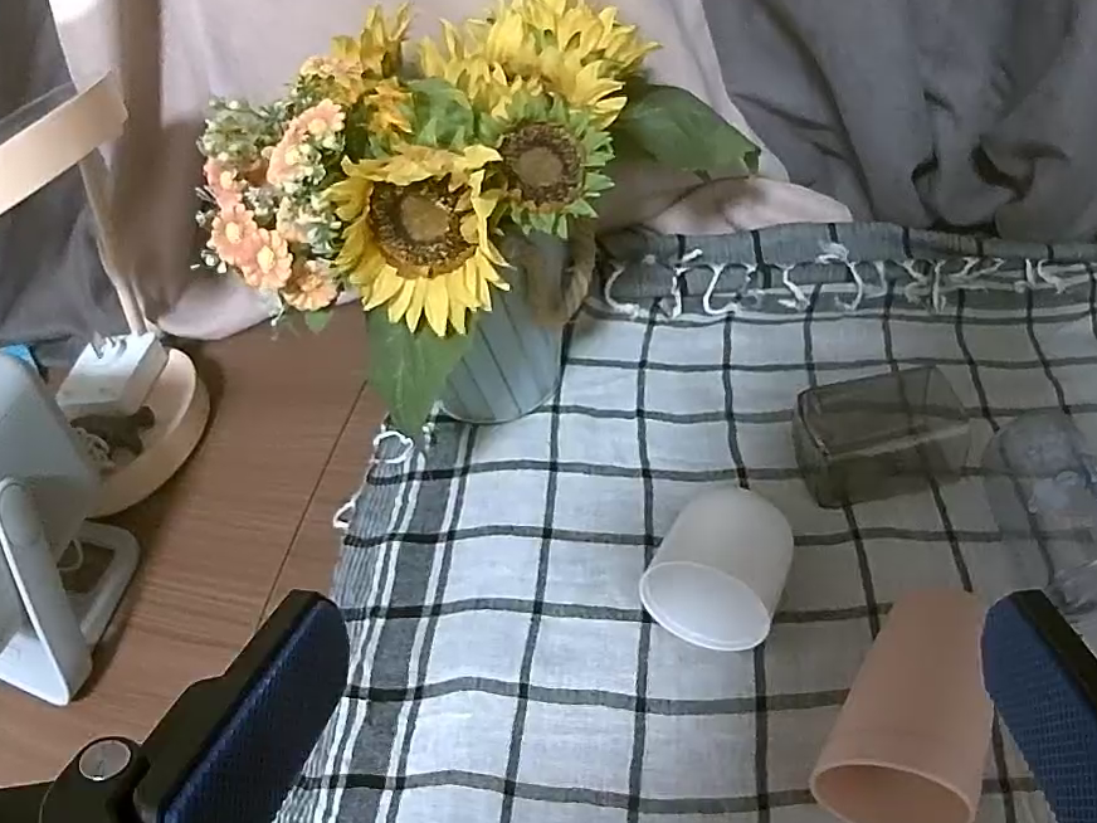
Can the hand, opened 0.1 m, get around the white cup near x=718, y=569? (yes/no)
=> yes
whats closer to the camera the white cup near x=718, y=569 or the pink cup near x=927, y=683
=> pink cup
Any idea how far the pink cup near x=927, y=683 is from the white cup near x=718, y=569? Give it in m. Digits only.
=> 0.110
